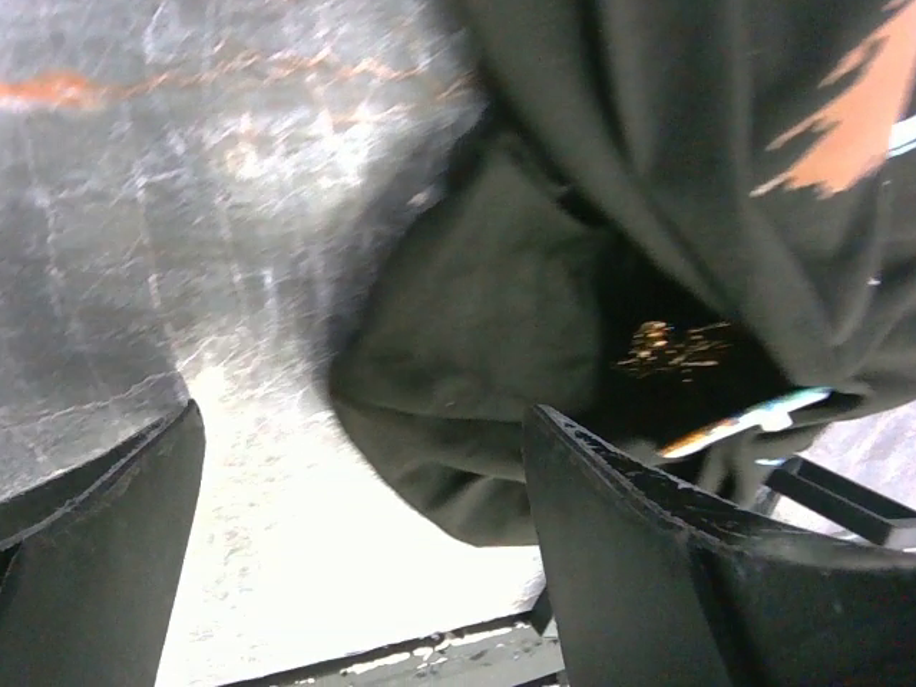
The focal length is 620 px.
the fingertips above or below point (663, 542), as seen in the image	above
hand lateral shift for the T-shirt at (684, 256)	right 8.0 centimeters
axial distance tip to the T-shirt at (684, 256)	3.3 centimeters
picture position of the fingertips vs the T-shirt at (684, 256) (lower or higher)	lower
